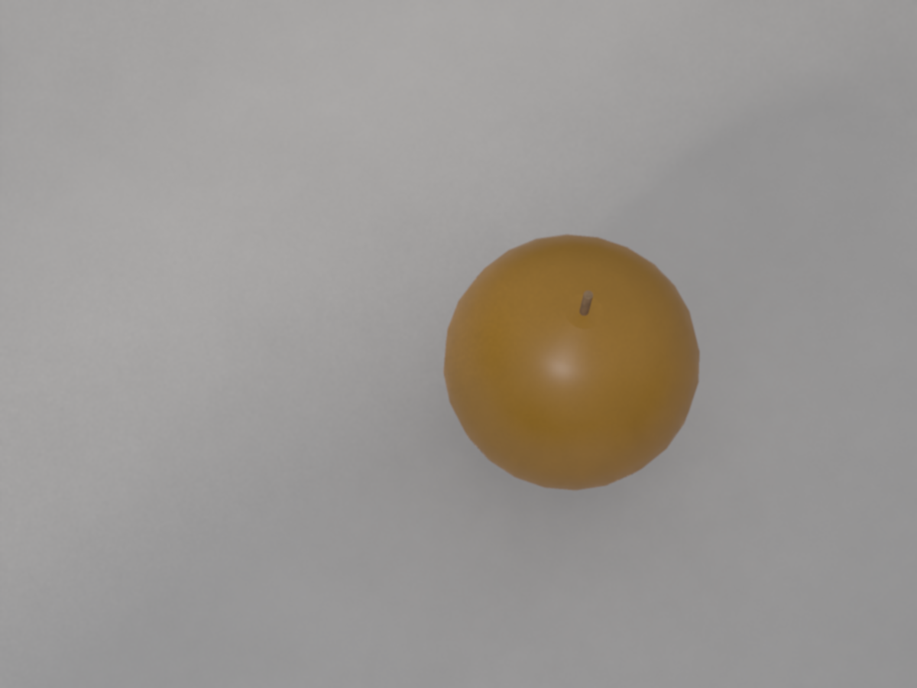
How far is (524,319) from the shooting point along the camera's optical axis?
60.3 centimetres

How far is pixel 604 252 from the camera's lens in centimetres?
61.6

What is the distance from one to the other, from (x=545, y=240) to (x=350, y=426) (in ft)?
0.271

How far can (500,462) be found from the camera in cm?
62.1

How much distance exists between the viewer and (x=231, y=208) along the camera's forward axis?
682 millimetres

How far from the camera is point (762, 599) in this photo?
0.640 metres

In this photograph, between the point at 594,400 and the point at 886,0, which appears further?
the point at 886,0

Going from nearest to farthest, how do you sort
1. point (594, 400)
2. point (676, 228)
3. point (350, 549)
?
point (594, 400) → point (350, 549) → point (676, 228)

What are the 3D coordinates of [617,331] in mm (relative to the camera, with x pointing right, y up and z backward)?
(42, 3, -601)

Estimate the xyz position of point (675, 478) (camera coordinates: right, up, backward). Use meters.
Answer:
(0.063, -0.039, -0.654)

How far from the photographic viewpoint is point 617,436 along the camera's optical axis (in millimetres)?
604

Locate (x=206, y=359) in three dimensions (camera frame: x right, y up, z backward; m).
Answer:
(-0.073, -0.005, -0.661)

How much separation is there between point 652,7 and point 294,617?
0.230m

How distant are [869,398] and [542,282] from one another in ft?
0.396

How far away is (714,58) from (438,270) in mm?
116

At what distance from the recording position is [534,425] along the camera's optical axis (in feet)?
1.977

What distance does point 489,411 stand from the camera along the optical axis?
0.608 m

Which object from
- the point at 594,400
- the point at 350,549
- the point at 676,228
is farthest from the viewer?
the point at 676,228

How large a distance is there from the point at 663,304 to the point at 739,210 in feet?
0.299

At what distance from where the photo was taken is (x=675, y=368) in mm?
609

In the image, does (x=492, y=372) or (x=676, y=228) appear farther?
(x=676, y=228)

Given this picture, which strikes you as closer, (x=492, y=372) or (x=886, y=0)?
(x=492, y=372)

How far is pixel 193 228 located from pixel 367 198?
0.053 m
